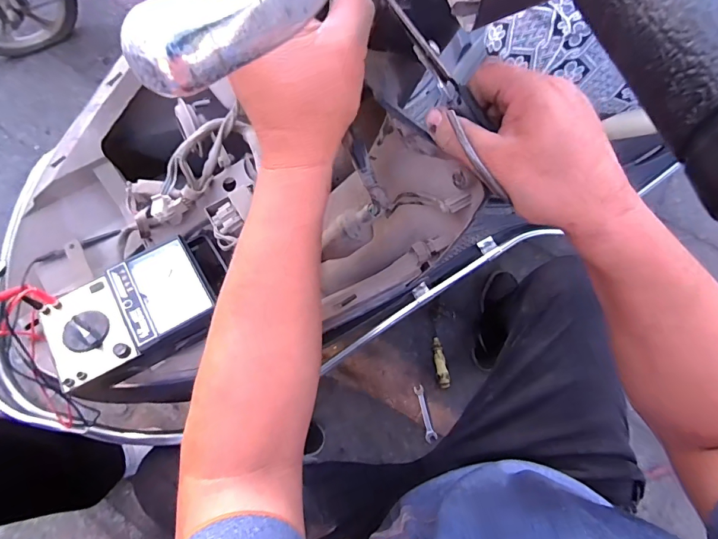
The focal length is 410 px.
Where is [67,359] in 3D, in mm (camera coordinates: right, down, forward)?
(-289, 89, 405)

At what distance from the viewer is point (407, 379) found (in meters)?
1.07

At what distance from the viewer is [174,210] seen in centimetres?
46.4

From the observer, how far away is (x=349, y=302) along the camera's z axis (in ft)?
1.34

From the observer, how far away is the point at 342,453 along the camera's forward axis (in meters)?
0.99

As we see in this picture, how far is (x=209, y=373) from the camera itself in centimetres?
29.7

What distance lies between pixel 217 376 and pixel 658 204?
4.752 feet

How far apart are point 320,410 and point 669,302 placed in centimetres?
87.6

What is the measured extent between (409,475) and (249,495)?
374mm

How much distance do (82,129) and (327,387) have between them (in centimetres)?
75.4

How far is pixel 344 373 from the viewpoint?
42.44 inches

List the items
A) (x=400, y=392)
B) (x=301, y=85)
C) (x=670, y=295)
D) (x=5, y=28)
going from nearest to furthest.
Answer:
(x=301, y=85)
(x=670, y=295)
(x=400, y=392)
(x=5, y=28)

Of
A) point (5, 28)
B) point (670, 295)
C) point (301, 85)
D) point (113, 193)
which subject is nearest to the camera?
point (301, 85)

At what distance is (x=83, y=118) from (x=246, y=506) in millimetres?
508

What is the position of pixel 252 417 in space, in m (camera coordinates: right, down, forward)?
(-0.075, 0.104, 0.287)

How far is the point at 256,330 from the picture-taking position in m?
0.29

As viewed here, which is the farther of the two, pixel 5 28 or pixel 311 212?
pixel 5 28

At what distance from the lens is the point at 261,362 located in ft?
0.95

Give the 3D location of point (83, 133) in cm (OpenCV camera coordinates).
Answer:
(-34.2, -16.8, 50.7)

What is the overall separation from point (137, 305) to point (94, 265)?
0.16 metres

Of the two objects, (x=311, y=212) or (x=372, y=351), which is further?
(x=372, y=351)

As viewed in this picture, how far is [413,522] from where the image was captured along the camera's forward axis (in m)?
0.41

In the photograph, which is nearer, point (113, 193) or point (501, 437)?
point (113, 193)
